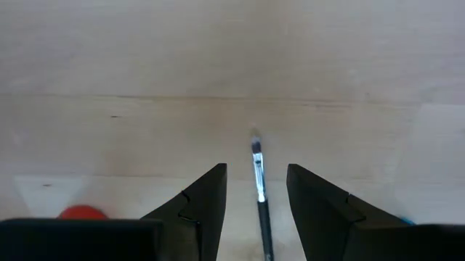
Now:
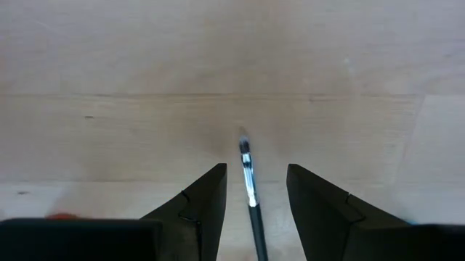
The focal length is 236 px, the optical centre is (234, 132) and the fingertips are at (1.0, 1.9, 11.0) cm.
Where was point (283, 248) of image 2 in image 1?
[288, 243]
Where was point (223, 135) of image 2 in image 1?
[235, 136]
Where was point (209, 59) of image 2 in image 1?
[225, 67]
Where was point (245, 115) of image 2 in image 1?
[258, 118]
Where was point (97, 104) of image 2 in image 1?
[121, 105]
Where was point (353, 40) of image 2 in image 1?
[357, 53]
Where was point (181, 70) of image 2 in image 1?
[198, 76]
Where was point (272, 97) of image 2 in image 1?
[282, 102]
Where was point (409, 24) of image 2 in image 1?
[410, 39]
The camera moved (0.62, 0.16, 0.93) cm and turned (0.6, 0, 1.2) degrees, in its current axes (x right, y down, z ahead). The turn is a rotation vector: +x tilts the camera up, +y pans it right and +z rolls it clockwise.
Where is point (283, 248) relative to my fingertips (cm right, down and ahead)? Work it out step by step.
In image 1: (288, 243)
Lens distortion: small
With the camera's turn undone = (288, 243) rotated by (-0.6, 0, -1.2) degrees = (291, 245)
Parallax in x = 291 - 283 = 8 px, too small to triangulate
Estimated depth ≈ 14.3 cm
Right of the camera = (x - centre x) * depth / focal length = (283 - 234) * 14.3 / 236 = 3.0 cm
Down from the camera = (y - centre y) * depth / focal length = (248 - 132) * 14.3 / 236 = 7.0 cm
From the fingertips = (right, down, depth) - fingertips = (3.0, 7.0, 14.3) - (1.0, 1.9, 11.0) = (2.0, 5.1, 3.3) cm
Between the fingers? no
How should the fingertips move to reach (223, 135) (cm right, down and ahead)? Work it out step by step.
In image 1: (235, 136)
Lens distortion: small
With the camera's turn undone = (235, 136) rotated by (-0.6, 0, -1.2) degrees = (235, 138)
Parallax in x = 235 - 223 = 12 px
Pixels from centre = 235 - 234 = 1 px
Depth = (focal length * move right - pixels from centre * move ahead) / parallax = (236 * 0.62 - 1 * 0.93) / 12 = (146.32 - 0.93) / 12 = 145.39 / 12 = 12.1 cm
Right of the camera = (x - centre x) * depth / focal length = (223 - 234) * 12.1 / 236 = -0.6 cm
Down from the camera = (y - centre y) * depth / focal length = (135 - 132) * 12.1 / 236 = 0.2 cm
From the fingertips = (right, down, depth) - fingertips = (-0.6, 0.2, 12.1) - (1.0, 1.9, 11.0) = (-1.6, -1.7, 1.1) cm
Between the fingers? no
